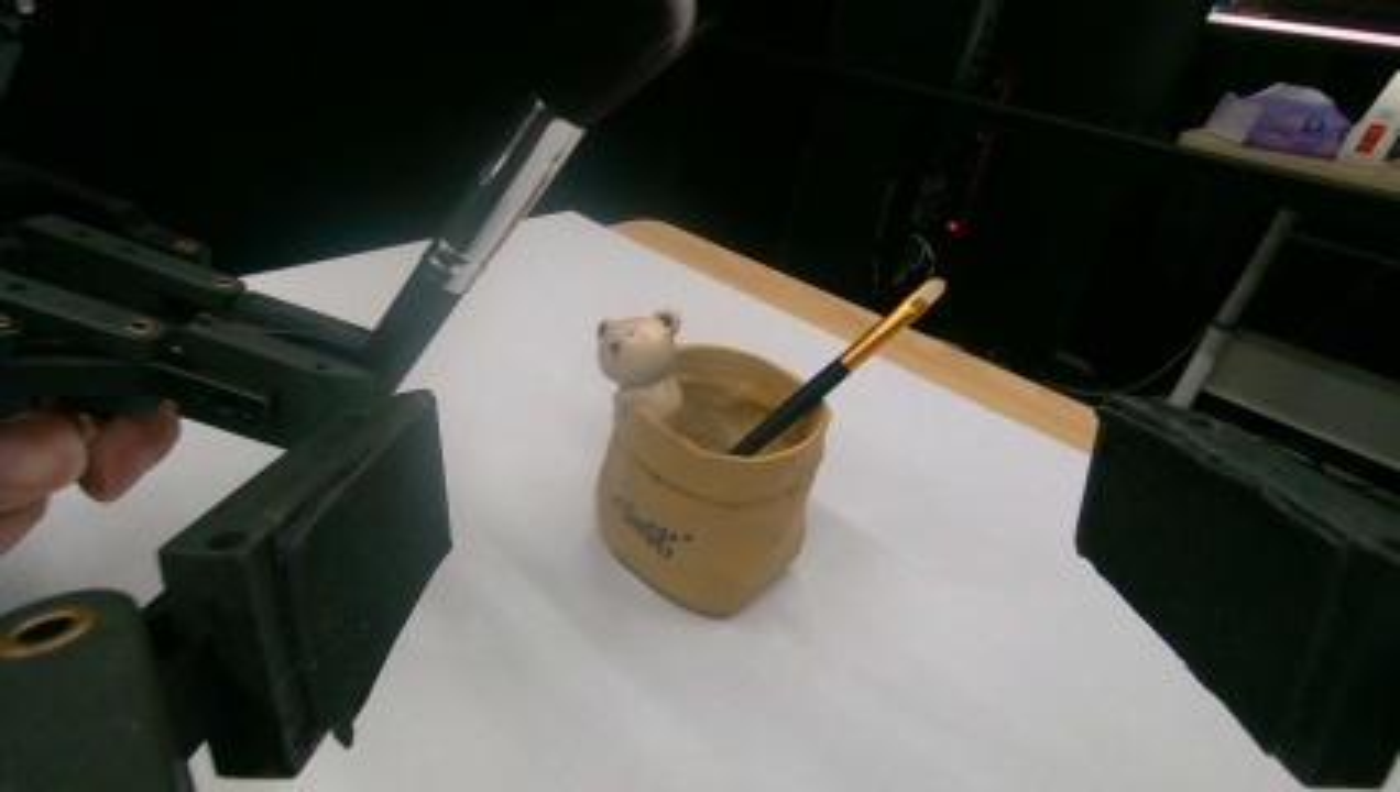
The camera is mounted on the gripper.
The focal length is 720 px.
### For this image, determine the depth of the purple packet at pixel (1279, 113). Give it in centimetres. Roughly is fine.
95 centimetres

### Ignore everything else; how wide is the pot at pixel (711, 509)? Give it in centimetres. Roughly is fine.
8 centimetres

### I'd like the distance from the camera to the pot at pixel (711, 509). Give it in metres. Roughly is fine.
0.24 metres

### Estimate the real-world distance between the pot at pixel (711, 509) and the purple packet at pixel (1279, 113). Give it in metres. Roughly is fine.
1.13 metres

